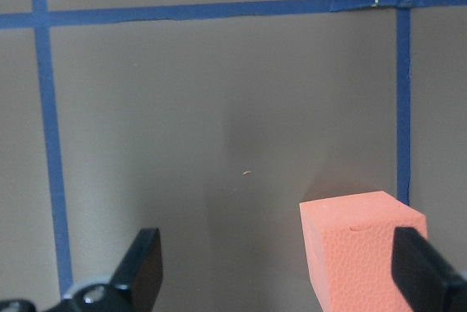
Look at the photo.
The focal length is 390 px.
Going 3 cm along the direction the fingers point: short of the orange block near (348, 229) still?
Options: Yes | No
Yes

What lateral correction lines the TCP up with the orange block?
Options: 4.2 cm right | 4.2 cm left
4.2 cm right

